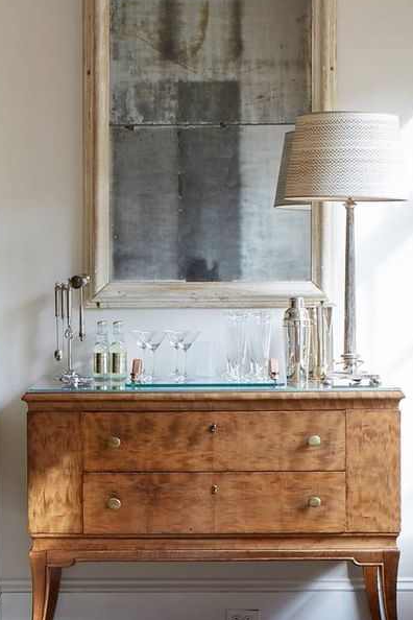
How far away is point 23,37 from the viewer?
3.65 metres

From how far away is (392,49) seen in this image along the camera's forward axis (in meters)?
3.70

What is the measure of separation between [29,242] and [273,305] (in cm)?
89

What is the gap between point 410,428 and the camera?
148 inches

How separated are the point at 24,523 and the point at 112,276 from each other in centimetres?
92

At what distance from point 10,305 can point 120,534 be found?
93 cm

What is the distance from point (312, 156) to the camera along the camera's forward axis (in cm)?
330

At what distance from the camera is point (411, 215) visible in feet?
12.3

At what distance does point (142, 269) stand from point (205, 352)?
368mm

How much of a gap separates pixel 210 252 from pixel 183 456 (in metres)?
0.78

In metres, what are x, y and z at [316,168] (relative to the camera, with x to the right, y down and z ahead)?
(0.35, -0.44, 3.29)

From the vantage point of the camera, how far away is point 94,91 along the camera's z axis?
3645 mm

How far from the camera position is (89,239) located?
145 inches

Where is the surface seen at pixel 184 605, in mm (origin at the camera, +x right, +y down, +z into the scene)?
(-79, 1028, 3719)

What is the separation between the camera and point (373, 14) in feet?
12.1

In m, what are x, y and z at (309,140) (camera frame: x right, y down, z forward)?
(0.33, -0.54, 3.31)

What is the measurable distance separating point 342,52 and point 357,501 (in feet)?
5.09

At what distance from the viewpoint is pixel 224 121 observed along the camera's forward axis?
3.68m
